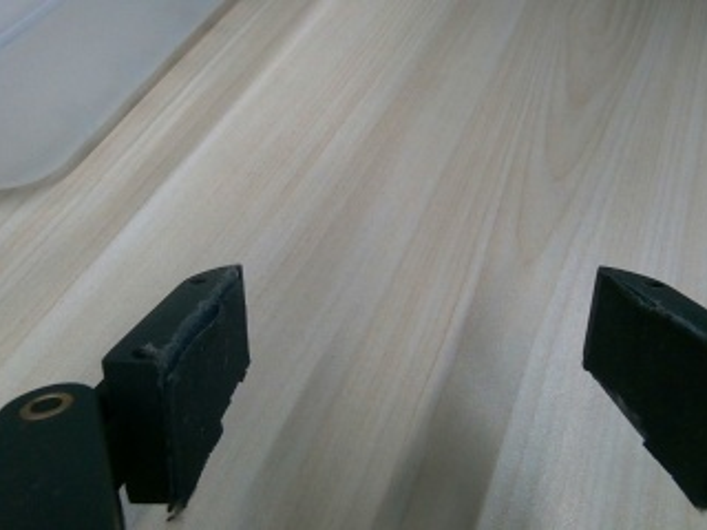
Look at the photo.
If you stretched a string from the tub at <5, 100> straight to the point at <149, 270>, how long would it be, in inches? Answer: Approximately 2.3in.
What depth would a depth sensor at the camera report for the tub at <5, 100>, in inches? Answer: Approximately 5.2in.
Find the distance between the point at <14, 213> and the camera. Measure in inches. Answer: Approximately 6.1in.
